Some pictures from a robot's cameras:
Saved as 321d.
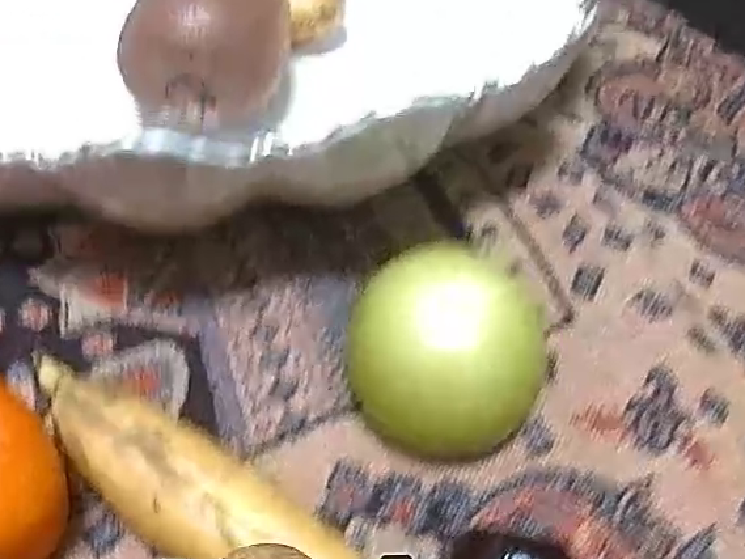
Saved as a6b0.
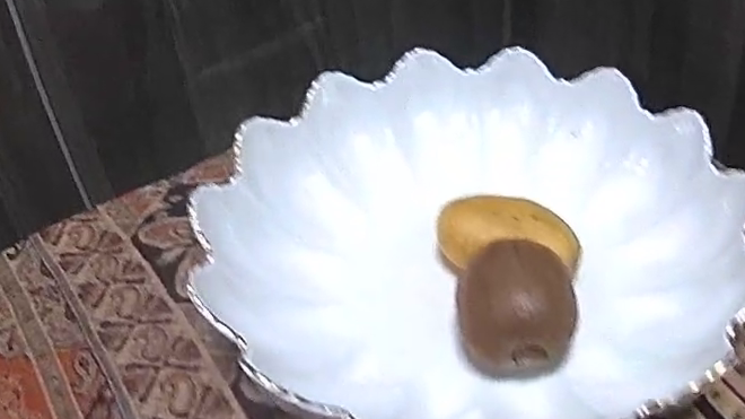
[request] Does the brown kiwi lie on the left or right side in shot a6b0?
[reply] Right.
